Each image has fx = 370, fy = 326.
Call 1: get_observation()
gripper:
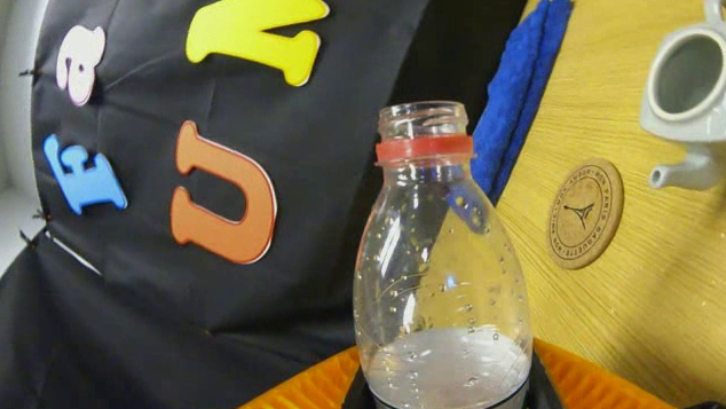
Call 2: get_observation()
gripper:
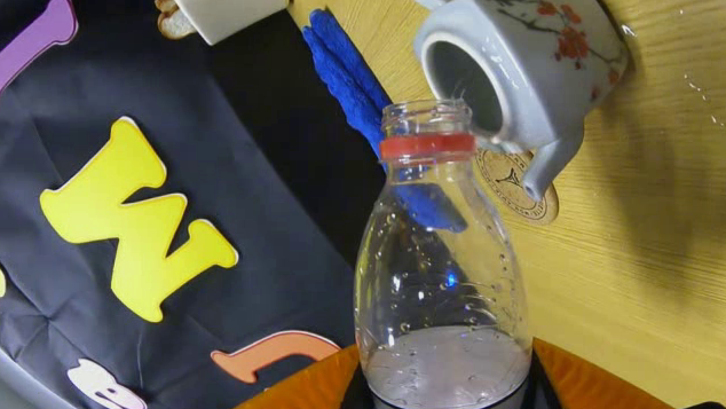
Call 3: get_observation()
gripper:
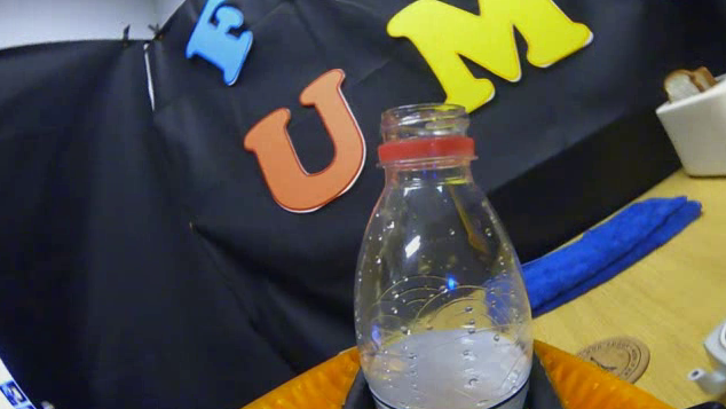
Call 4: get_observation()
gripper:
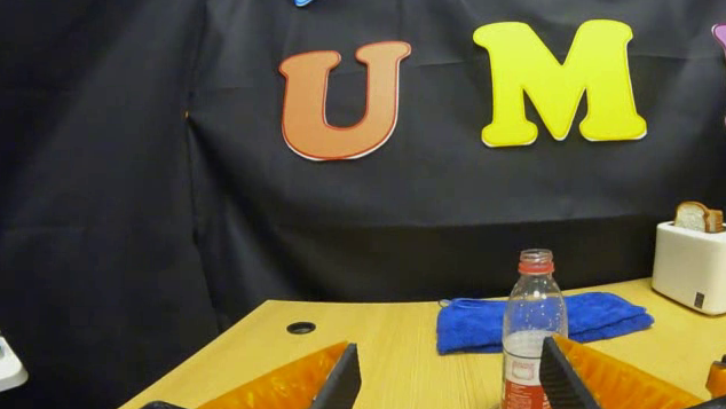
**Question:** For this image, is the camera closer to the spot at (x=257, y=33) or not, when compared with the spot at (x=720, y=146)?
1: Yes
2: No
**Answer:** 2

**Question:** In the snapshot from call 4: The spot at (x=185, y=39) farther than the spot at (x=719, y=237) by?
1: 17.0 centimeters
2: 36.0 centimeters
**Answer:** 2

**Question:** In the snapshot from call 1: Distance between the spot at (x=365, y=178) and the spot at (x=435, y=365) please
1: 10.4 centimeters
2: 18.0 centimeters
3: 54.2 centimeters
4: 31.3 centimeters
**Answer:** 3

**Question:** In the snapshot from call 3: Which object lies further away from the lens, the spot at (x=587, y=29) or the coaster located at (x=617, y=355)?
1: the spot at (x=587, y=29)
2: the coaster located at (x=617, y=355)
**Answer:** 1

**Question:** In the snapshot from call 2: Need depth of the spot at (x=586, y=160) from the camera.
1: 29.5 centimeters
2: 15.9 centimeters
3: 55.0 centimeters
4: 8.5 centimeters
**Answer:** 2

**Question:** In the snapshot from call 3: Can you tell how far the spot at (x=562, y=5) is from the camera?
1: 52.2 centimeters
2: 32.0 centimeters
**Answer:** 1

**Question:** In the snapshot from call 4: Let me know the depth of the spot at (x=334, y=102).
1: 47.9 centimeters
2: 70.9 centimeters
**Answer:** 2

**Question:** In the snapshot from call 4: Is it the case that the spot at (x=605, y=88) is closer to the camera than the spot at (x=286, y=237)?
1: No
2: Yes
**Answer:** 2

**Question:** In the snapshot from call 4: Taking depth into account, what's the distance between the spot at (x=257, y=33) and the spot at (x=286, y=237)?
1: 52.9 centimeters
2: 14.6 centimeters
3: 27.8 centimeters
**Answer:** 1

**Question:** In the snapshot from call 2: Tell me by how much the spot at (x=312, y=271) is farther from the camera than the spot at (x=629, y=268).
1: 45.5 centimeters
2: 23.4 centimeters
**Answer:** 1

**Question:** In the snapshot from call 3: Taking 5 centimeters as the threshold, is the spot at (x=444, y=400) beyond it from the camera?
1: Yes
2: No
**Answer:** 1

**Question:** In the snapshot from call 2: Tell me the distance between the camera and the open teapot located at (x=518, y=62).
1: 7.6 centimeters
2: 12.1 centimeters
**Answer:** 1

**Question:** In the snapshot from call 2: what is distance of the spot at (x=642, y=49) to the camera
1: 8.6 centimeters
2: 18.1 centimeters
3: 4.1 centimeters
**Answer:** 1

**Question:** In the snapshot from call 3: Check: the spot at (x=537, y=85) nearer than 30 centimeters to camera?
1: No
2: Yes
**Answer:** 1

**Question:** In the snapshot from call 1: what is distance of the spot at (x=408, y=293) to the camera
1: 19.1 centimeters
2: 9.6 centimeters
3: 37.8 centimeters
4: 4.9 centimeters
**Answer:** 2

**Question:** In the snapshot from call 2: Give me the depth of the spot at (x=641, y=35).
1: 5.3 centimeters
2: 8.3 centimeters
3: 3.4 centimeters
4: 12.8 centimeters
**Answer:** 2

